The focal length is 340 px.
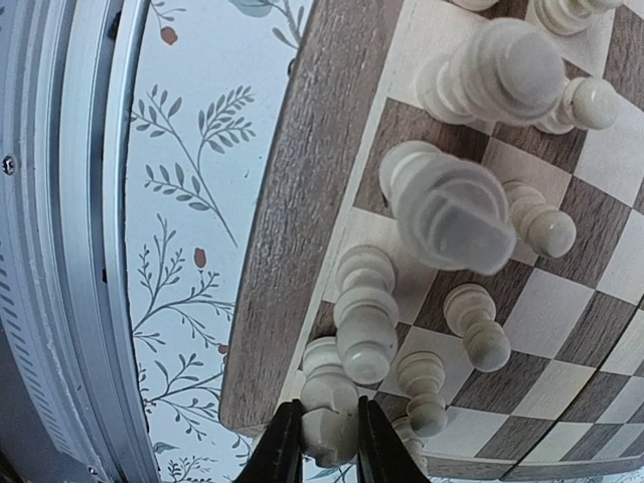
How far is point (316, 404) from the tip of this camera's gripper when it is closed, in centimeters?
1.5

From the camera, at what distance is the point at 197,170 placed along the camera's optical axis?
0.12m

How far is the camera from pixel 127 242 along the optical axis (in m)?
0.13

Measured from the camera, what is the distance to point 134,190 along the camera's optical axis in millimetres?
124

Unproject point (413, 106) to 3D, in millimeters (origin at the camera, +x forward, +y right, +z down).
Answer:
(81, 23, -34)

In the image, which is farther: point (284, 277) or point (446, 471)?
point (446, 471)

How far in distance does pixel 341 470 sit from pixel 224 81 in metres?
0.21

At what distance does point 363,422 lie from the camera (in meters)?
0.08

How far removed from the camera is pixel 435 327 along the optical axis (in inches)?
4.03

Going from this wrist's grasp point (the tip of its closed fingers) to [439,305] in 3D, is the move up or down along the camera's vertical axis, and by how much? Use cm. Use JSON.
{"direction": "up", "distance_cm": 3.2}

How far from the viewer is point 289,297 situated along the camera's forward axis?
104mm

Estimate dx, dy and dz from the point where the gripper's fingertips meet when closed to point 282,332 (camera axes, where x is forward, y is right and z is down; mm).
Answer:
(16, -15, -22)

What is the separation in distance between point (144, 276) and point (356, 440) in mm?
112

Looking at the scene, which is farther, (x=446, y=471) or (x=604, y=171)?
(x=446, y=471)

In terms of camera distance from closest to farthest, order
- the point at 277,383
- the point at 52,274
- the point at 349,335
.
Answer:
1. the point at 349,335
2. the point at 277,383
3. the point at 52,274

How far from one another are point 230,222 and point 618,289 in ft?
0.48

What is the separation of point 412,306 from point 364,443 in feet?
0.15

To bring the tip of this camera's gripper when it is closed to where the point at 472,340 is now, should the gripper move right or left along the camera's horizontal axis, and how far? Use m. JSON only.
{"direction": "right", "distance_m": 0.036}

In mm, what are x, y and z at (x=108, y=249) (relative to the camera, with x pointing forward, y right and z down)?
(135, -98, 4)

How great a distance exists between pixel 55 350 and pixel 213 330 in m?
0.13

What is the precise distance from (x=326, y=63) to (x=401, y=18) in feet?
0.08

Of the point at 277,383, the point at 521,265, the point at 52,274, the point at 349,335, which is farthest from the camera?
the point at 52,274

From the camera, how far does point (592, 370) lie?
0.10 metres

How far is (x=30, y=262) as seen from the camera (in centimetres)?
14.3

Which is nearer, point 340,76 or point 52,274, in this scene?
point 340,76

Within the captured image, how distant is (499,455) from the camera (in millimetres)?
123

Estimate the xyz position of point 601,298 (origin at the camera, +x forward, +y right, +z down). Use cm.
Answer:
(9.2, 9.8, 2.1)
